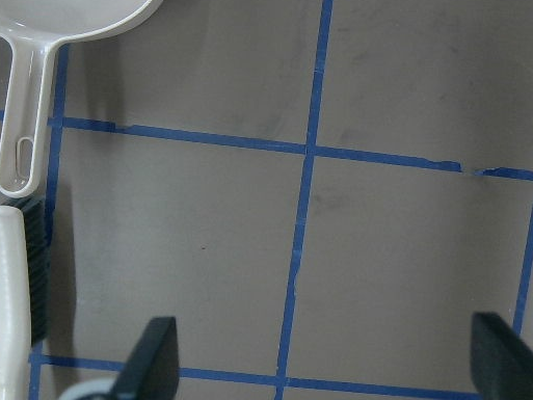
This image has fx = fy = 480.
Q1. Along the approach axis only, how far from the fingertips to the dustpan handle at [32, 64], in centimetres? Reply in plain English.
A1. The forward offset of the dustpan handle at [32, 64] from the gripper's fingertips along the gripper's pointing direction is 26.8 centimetres.

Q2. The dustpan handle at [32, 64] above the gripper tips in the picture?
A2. Yes.

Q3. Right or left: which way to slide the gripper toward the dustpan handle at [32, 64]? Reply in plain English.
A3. Relative to the end effector, the dustpan handle at [32, 64] falls on the left.

